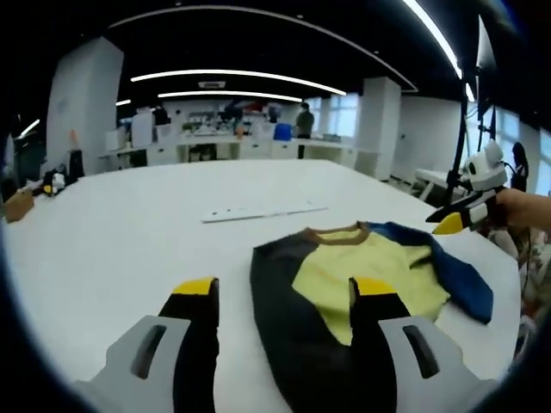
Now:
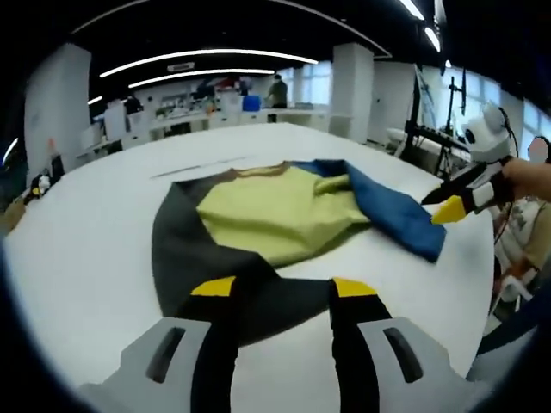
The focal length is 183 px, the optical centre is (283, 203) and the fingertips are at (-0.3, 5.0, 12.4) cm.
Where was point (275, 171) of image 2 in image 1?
[357, 237]
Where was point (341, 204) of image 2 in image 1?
[429, 281]
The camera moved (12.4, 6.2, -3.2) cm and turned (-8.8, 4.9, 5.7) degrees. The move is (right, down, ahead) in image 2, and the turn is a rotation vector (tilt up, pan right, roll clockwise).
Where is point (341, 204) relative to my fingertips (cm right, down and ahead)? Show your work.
Same point in image 1: (429, 281)
Lens distortion: too large to triangulate
Depth by eye ≈ 25.3 cm
Right of the camera ≈ 8.3 cm
Down from the camera ≈ 0.2 cm
Offset = (right, down, depth) - fingertips = (8.3, 0.2, 25.3) - (-0.3, 5.0, 12.4) = (8.6, -4.8, 12.9) cm
Between the fingers? no
